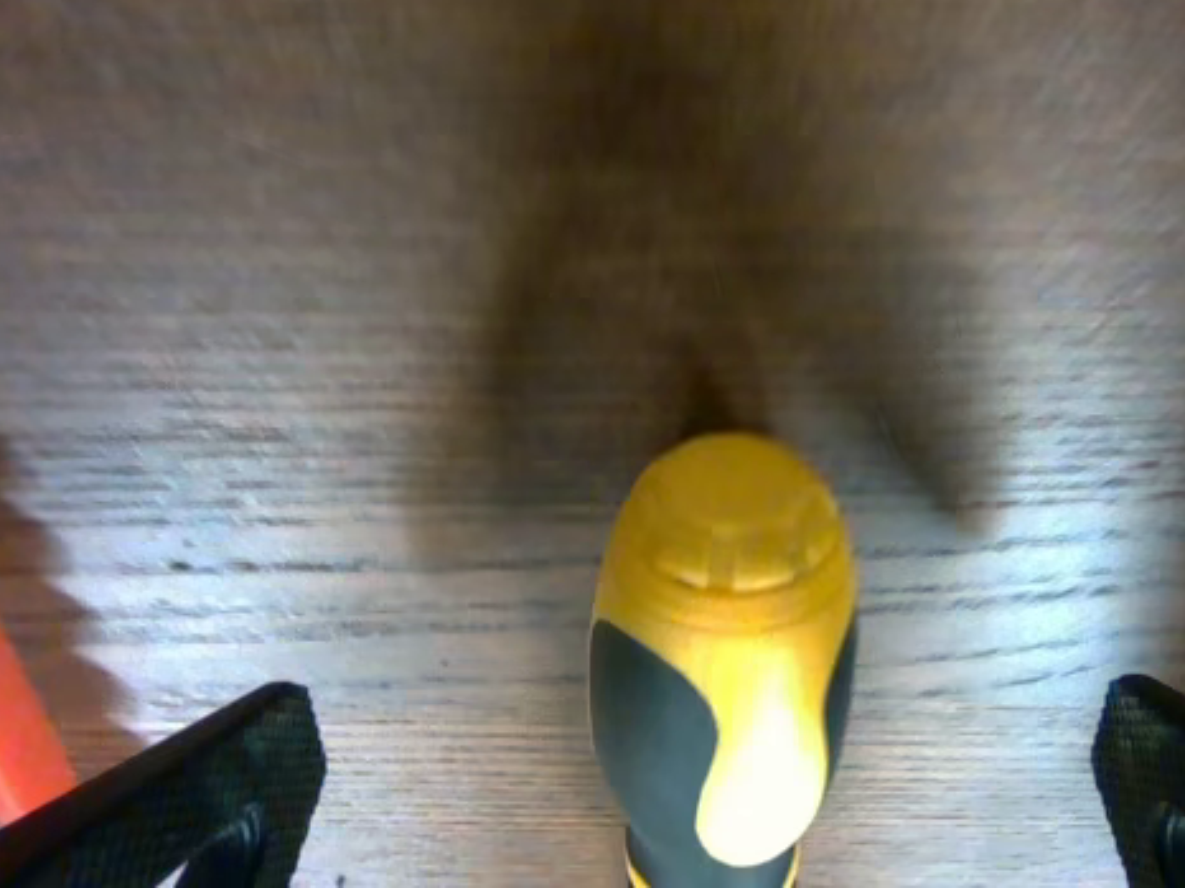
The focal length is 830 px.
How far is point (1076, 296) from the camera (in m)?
0.092
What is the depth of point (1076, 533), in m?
0.107
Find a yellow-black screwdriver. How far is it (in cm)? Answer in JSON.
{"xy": [720, 642], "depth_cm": 7.6}
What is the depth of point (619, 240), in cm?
8.7
